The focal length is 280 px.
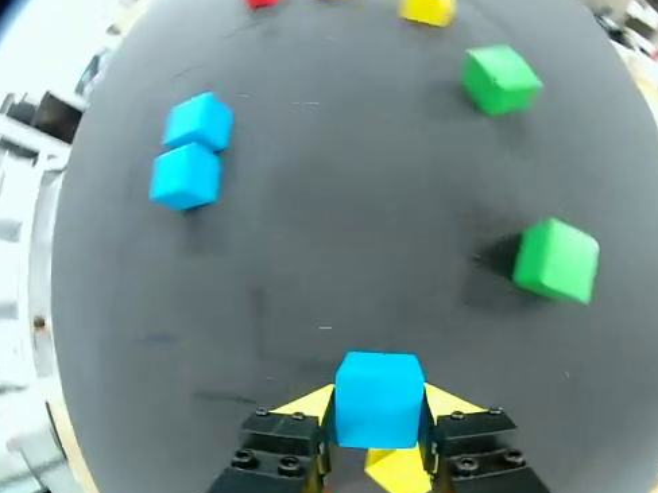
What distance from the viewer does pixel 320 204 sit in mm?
152

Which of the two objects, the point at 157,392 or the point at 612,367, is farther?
the point at 157,392

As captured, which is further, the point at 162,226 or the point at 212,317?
the point at 162,226

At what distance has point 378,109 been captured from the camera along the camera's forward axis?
154mm

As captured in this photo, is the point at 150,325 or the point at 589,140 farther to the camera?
the point at 150,325

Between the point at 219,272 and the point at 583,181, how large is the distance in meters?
0.229

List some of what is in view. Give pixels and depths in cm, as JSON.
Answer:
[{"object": "blue cube", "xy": [378, 388], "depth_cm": 8.4}]

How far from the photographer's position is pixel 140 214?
0.619 ft

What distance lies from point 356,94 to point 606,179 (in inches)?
6.74

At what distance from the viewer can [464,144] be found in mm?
139

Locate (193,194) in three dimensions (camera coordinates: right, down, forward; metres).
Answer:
(-0.080, -0.032, 0.152)

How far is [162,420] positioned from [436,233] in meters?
0.231

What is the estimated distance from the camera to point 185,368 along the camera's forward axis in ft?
0.521

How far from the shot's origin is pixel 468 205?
0.133 metres

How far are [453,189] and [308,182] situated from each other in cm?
7.9

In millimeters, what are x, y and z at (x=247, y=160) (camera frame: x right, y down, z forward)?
(-52, -54, 169)

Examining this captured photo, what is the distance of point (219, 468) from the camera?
14.4 cm

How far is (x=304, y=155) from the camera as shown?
0.160 metres
